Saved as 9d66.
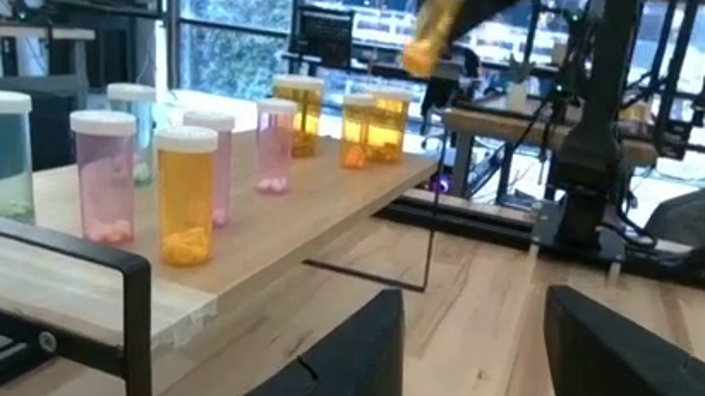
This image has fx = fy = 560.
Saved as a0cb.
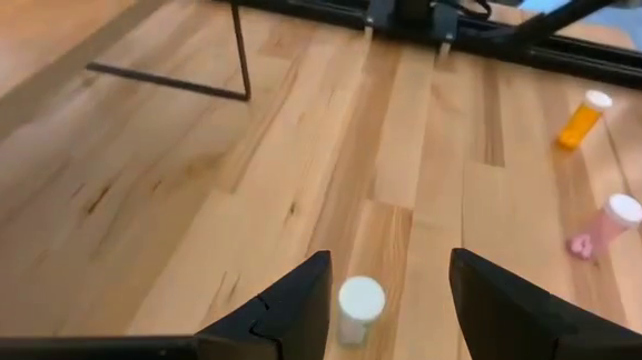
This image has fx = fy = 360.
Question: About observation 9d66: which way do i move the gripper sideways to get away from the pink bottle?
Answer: right

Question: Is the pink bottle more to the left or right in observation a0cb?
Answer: right

